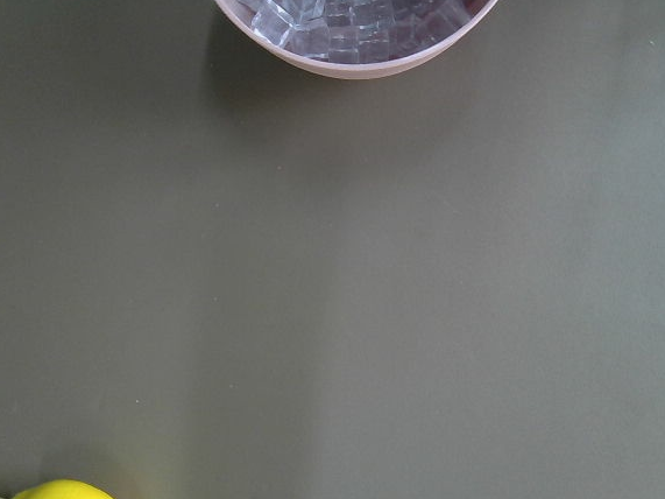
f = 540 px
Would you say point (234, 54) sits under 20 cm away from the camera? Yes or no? No.
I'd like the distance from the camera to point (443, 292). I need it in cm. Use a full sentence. From the lens, point (443, 292) is about 39.5 cm away.
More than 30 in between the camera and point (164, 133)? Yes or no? No.
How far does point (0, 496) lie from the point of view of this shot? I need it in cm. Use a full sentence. The z-distance from the camera to point (0, 496) is 41.4 cm.
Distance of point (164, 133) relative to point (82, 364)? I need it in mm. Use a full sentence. The distance of point (82, 364) from point (164, 133) is about 185 mm.
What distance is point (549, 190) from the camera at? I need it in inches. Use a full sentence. In camera coordinates, point (549, 190) has a depth of 15.4 in.
